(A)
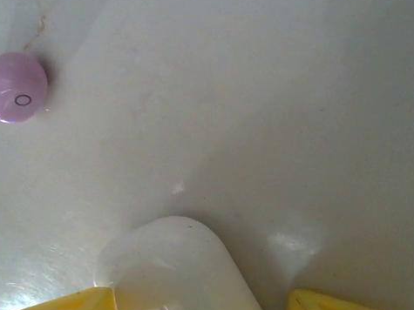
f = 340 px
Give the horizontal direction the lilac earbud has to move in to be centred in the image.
right
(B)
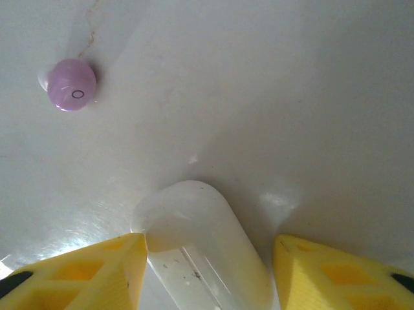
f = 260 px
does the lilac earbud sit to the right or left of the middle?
left
